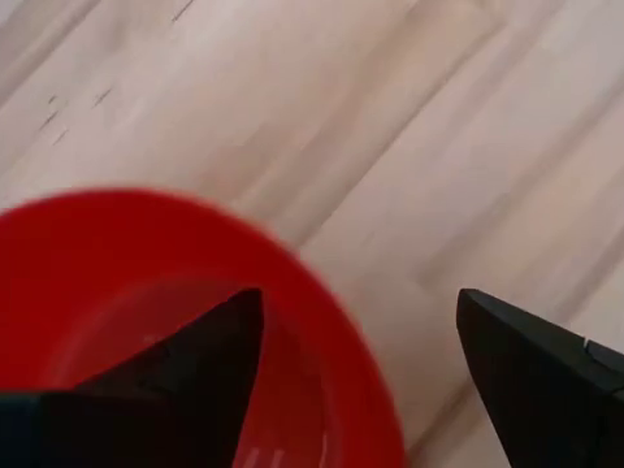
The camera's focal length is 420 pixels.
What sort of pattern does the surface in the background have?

It has a wood-grain pattern with darker streaks running diagonally.

How far does the red bowl at 100,324 lie from the point of view of this shot? Answer in a sentence.

It's 12.3 centimeters away.

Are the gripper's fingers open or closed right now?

The gripper is open, with a clear gap between its fingers.

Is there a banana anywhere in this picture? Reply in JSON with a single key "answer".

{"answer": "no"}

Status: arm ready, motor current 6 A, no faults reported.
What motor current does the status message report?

6 A

